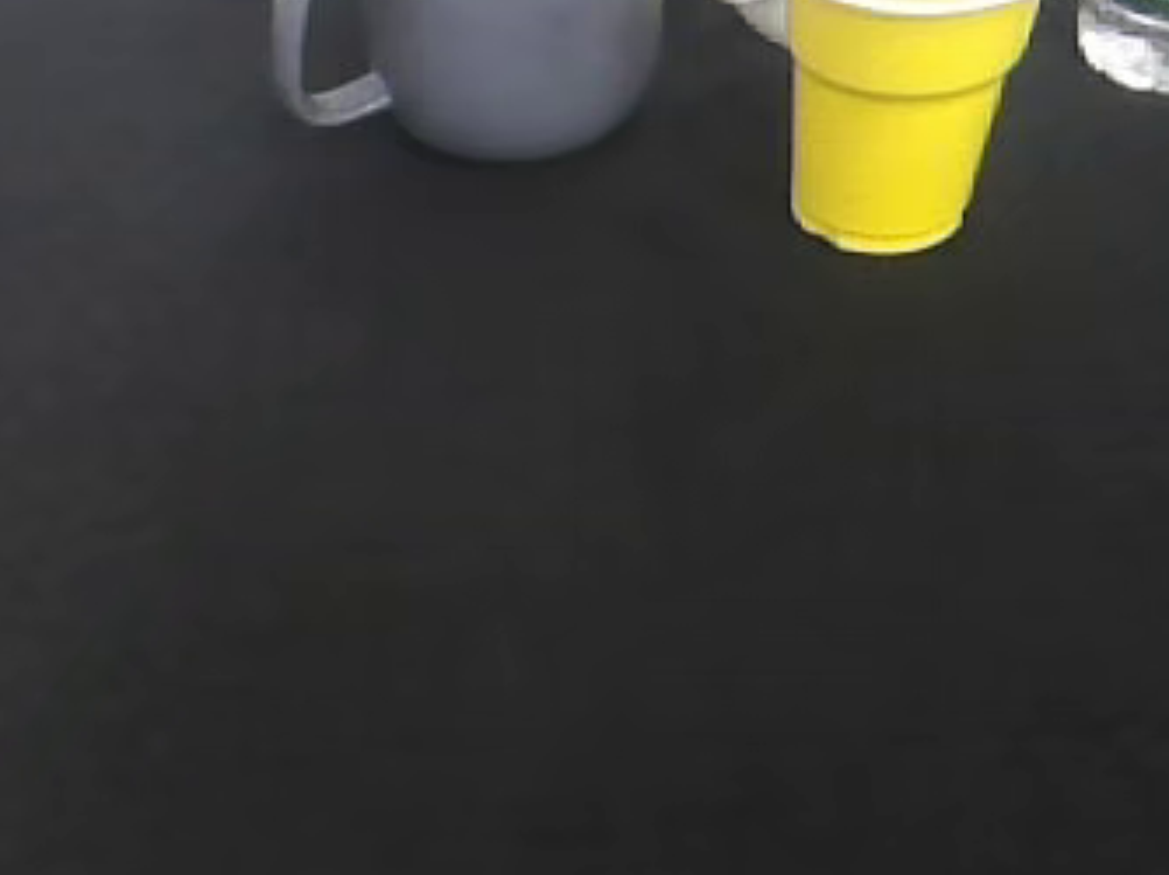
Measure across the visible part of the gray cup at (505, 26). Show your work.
Physical size ≈ 11.3 cm
Edge pixels: (271, 26), (663, 26)
Size in the image = 663 - 271 = 392 px
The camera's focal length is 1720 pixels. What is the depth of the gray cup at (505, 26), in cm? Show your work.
Depth = focal length · physical size / size in the image = 1720 · 11.3 / 392 = 49.6 cm
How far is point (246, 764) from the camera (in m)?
0.357
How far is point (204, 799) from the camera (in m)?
0.352
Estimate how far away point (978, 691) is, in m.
0.360
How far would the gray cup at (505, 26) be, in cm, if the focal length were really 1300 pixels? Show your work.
Depth = focal length · physical size / size in the image = 1300 · 11.3 / 392 = 37.5 cm
